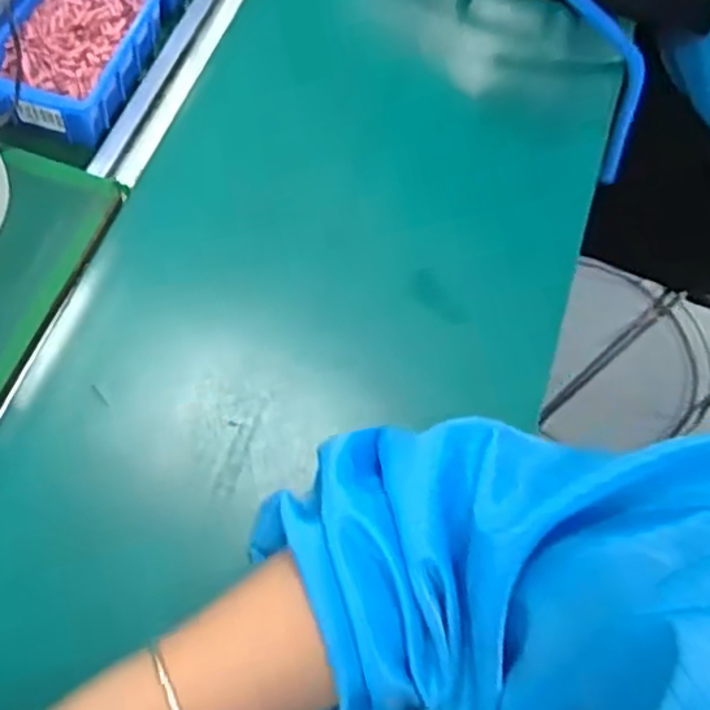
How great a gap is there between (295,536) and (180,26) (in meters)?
0.45

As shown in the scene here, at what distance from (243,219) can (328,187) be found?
0.217 ft

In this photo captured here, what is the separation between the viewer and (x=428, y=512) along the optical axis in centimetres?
36.1

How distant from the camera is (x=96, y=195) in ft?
1.67

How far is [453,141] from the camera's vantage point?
0.60m

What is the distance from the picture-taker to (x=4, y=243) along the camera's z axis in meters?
0.48

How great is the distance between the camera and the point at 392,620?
35.8 centimetres

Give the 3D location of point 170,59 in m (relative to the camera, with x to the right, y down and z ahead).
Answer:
(-0.152, -0.243, 0.595)

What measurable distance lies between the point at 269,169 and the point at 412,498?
11.39 inches

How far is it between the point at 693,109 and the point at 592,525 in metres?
0.54

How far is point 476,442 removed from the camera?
37.7 cm

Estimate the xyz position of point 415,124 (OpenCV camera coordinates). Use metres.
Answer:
(0.041, -0.183, 0.613)

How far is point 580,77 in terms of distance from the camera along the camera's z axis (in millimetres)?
636

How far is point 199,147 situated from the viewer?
543 mm

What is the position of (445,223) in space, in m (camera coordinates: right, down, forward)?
(0.057, -0.096, 0.564)

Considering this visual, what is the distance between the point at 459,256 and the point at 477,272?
0.02 meters

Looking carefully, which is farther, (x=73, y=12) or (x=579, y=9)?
(x=579, y=9)

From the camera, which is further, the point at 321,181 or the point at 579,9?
the point at 579,9

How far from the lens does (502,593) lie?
1.114 ft

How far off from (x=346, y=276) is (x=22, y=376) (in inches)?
8.95
